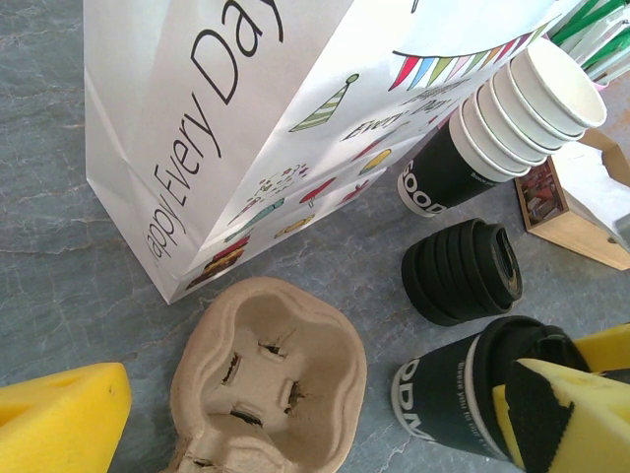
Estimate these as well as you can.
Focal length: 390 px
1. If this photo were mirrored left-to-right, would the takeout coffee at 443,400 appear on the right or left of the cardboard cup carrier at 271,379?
left
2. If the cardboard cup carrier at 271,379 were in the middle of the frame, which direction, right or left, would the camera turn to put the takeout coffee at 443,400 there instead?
right
